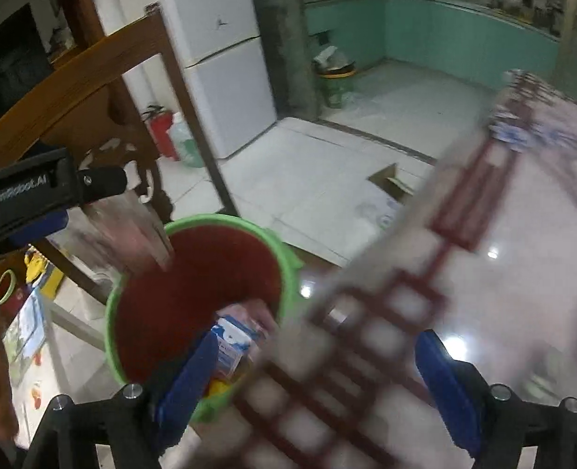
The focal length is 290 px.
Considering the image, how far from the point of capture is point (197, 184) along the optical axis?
1.56 metres

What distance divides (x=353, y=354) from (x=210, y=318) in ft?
1.13

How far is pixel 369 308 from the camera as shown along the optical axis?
17.1 cm

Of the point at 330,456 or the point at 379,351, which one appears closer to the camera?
the point at 330,456

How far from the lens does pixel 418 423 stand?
12.1cm

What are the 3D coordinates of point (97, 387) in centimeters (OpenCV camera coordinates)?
(-87.3, 64.1, 92.8)

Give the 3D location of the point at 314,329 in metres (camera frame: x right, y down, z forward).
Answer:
(0.016, 0.059, 0.172)

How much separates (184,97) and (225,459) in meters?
0.52

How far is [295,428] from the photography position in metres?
0.13

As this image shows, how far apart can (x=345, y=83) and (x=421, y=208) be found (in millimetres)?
1764

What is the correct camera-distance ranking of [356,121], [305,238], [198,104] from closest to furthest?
[305,238] → [198,104] → [356,121]

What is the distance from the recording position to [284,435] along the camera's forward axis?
0.13 m

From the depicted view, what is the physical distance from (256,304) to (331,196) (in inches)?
36.58

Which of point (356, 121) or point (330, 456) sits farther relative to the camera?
point (356, 121)

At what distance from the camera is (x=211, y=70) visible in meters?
1.25

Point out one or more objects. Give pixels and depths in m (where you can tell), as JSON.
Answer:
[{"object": "table", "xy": [479, 317], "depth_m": 0.150}, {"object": "milk carton", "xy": [236, 345]}]

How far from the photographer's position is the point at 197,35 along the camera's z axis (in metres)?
1.08

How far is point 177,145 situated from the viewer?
1554 millimetres
